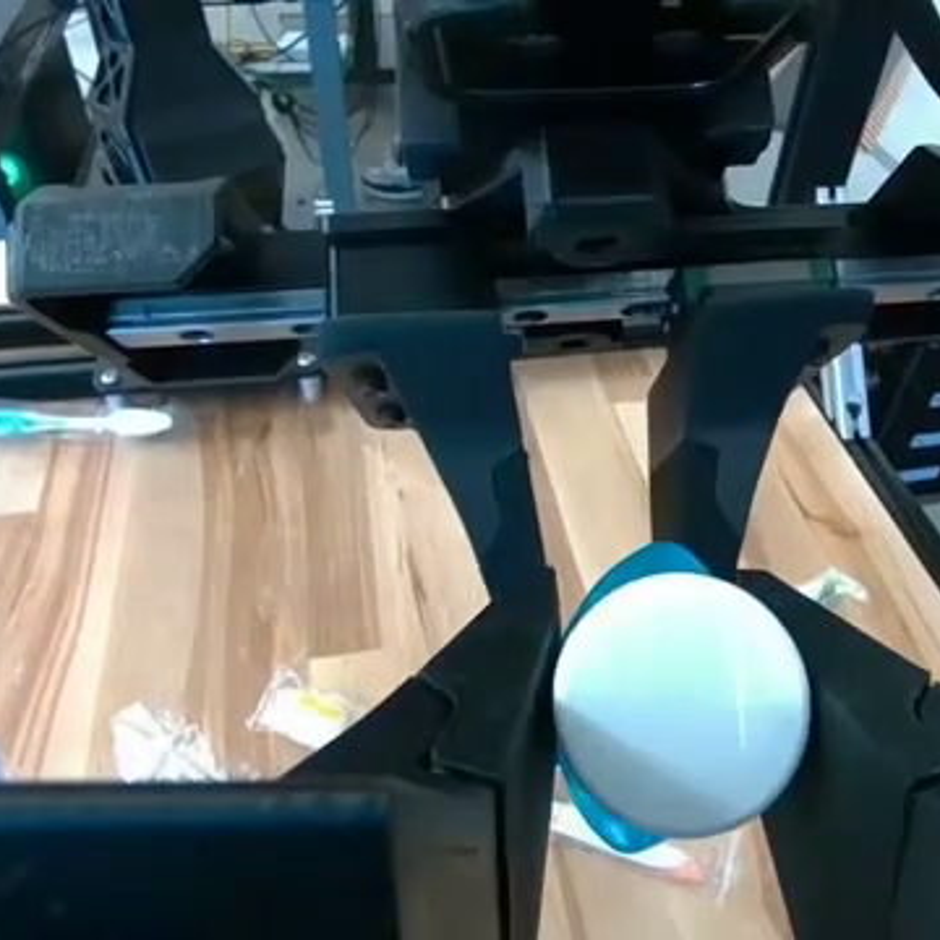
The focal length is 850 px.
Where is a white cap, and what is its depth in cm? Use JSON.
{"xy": [682, 706], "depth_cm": 7.1}
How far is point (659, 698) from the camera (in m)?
0.07
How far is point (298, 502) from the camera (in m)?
0.45
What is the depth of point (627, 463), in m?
0.49
